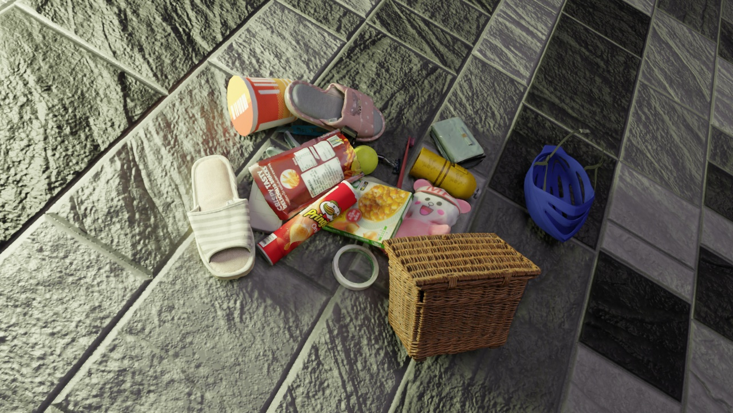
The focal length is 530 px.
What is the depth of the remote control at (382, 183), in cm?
113.5
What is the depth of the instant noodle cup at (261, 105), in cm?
113.4
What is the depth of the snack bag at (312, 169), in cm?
107.6
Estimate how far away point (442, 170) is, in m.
1.170
